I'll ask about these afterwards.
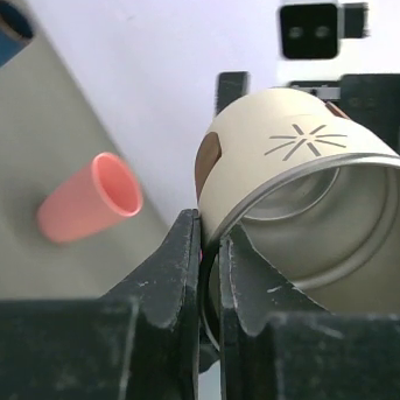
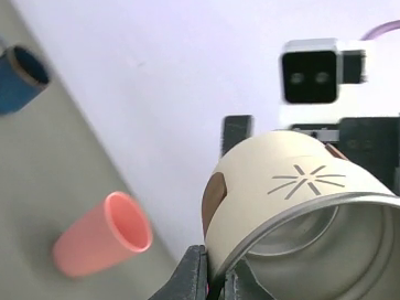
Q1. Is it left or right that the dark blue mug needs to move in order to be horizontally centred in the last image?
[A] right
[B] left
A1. A

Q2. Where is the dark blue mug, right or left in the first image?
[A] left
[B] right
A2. A

